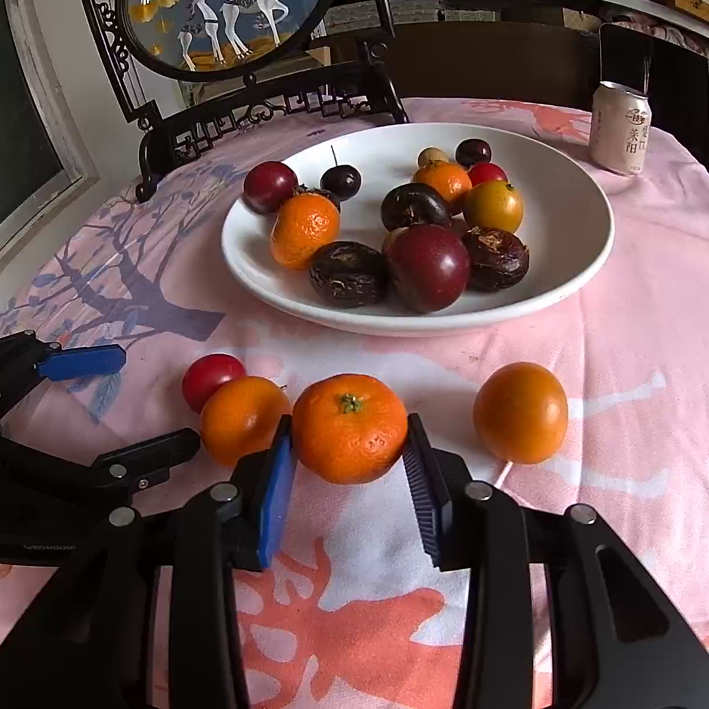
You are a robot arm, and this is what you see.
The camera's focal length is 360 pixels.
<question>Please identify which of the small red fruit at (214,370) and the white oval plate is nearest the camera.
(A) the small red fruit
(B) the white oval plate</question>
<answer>A</answer>
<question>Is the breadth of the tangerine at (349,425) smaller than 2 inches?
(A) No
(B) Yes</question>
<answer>B</answer>
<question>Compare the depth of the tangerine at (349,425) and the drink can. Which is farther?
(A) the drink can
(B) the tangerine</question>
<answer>A</answer>
